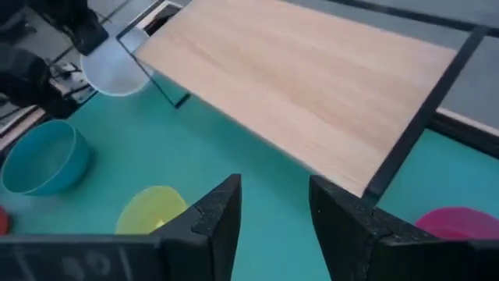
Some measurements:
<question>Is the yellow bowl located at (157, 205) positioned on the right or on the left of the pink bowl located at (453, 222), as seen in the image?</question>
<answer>left</answer>
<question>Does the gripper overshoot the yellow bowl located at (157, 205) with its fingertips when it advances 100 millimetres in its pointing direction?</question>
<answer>no</answer>
